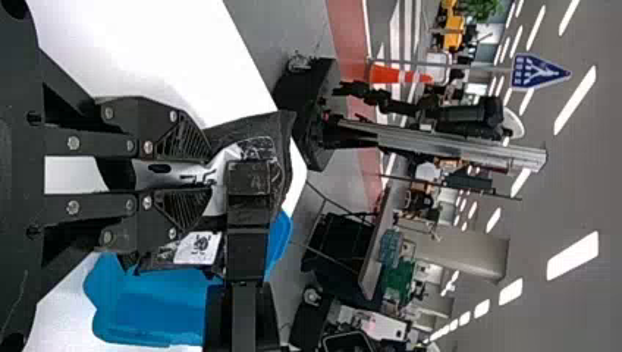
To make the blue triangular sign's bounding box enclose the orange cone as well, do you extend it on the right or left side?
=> left
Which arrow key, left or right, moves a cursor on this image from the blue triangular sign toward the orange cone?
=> left
